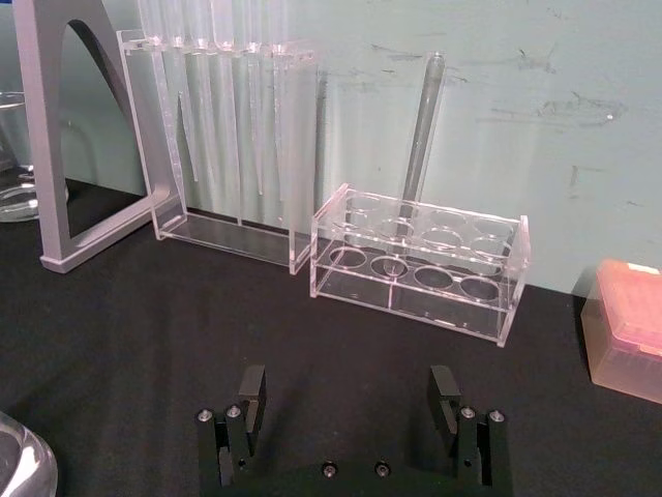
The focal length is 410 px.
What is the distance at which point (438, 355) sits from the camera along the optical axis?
0.29 m

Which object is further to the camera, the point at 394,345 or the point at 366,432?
the point at 394,345

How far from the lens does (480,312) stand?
1.068ft

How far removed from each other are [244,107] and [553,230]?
0.29 metres

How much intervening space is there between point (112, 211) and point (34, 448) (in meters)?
0.32

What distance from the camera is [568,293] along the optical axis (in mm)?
357

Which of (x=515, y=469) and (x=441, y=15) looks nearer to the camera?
(x=515, y=469)

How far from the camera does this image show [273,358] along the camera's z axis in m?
0.28

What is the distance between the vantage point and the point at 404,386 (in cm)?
26.5

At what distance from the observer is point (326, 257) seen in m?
0.37

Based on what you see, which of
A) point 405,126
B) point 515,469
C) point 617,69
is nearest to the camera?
point 515,469

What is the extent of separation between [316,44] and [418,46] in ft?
0.28

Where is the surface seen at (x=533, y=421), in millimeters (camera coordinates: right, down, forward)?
(125, 105, 246)

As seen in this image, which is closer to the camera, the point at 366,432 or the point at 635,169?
the point at 366,432

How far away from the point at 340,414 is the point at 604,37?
295 mm

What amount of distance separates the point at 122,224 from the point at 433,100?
1.040ft

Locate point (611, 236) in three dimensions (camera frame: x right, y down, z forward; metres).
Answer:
(0.226, -0.010, 0.322)

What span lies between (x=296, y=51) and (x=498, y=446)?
0.28 m

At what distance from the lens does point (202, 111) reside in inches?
15.61

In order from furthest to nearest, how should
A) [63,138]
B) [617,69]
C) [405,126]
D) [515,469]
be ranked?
[63,138], [405,126], [617,69], [515,469]

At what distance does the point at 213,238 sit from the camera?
40.9cm

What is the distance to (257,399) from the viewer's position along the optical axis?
14.5cm

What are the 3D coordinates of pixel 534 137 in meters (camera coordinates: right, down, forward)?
(0.157, -0.085, 0.308)
